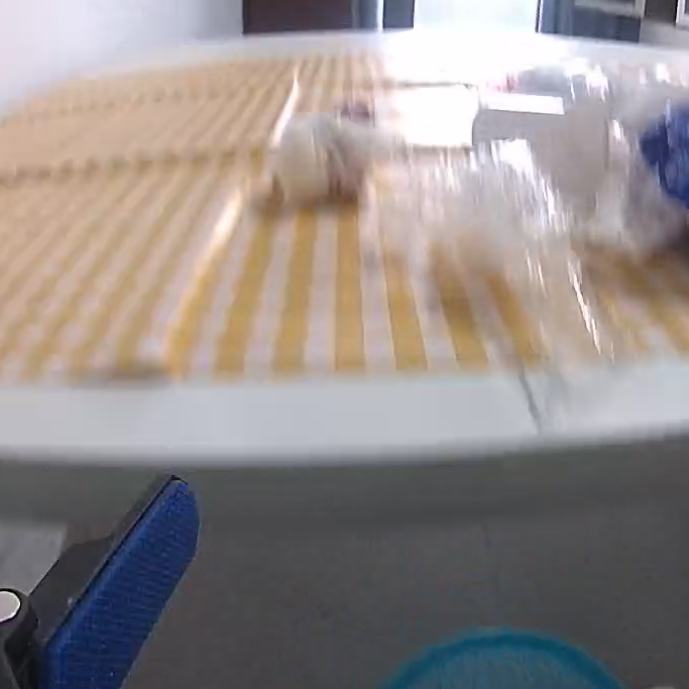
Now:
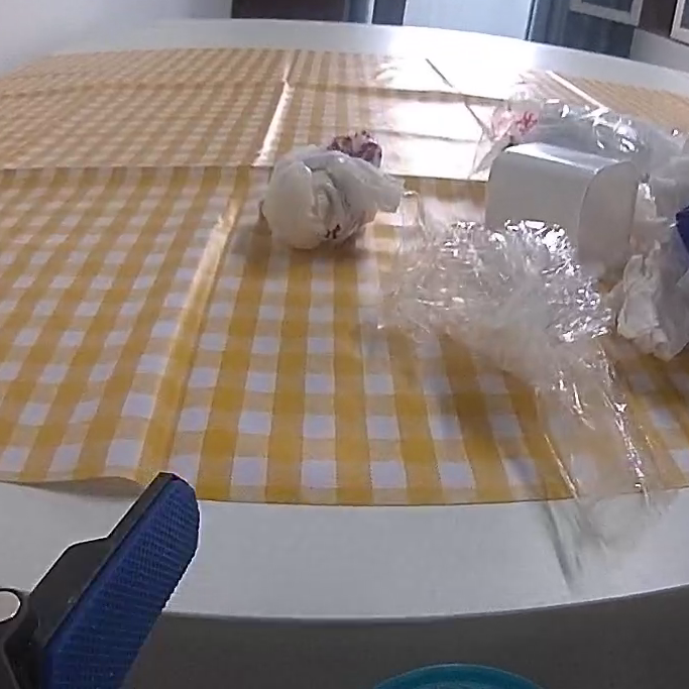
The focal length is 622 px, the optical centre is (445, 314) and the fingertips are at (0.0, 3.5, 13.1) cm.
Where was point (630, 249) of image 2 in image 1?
[604, 180]
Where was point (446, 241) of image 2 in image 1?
[430, 176]
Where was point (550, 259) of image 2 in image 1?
[518, 170]
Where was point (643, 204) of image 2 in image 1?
[615, 143]
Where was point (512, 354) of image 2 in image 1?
[492, 261]
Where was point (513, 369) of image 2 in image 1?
[495, 274]
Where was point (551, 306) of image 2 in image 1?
[523, 215]
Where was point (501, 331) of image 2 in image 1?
[481, 241]
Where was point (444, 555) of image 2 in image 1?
[427, 407]
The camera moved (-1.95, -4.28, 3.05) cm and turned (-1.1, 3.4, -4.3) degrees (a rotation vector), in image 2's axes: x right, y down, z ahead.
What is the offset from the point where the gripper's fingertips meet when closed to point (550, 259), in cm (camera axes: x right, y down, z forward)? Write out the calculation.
Match in image 1: (518, 170)
Lens distortion: small
Corrected for the turn = (518, 170) rotated by (1.1, -3.4, 4.3) degrees = (492, 163)
Disparity in y = 163 - 259 = -96 px
Pixels from centre = 163 - 314 = -151 px
Depth = (focal length * move down - pixels from centre * move ahead) / disparity = (622 * (-4.28) - (-151) * 3.05) / (-96) = (-2662.16 - (-460.55)) / (-96) = -2201.61 / (-96) = 22.9 cm
Right of the camera = (x - centre x) * depth / focal length = (550 - 445) * 22.9 / 622 = 3.9 cm
Down from the camera = (y - centre y) * depth / focal length = (259 - 314) * 22.9 / 622 = -2.0 cm
From the fingertips = (right, down, depth) - fingertips = (3.9, -2.0, 22.9) - (0.0, 3.5, 13.1) = (3.9, -5.5, 9.8) cm
Would closing now pinch that exact spot? no
